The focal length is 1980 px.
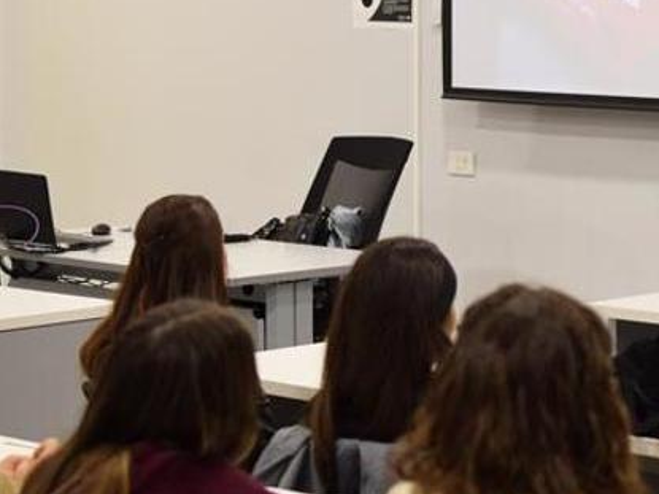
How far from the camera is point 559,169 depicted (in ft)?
24.0

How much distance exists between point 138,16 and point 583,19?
2360 millimetres

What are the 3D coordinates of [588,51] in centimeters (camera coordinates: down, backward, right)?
(-70, -710, 93)

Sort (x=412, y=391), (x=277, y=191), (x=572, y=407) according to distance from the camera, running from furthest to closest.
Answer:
(x=277, y=191) → (x=412, y=391) → (x=572, y=407)

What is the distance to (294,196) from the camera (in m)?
8.14

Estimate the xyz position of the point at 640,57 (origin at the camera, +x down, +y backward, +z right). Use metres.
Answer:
(-0.67, -6.94, 1.10)

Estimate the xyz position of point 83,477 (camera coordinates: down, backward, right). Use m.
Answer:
(0.26, -2.26, -0.28)

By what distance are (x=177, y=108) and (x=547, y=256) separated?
1.98 meters

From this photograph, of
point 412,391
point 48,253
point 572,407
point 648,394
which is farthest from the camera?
point 48,253

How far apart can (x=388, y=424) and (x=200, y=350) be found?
77cm

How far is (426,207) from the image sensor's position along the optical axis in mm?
7751

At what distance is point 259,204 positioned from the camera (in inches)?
324

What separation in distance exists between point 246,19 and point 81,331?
345 cm

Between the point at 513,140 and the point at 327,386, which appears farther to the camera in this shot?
the point at 513,140

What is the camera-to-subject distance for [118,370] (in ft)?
7.45

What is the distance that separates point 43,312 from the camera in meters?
4.90

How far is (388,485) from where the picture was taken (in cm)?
299

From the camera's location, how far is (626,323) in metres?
4.92

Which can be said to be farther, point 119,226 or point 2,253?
point 119,226

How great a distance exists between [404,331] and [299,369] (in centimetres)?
118

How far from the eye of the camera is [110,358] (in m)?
2.31

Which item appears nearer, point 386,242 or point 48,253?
point 386,242

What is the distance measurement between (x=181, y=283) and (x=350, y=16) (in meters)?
4.40
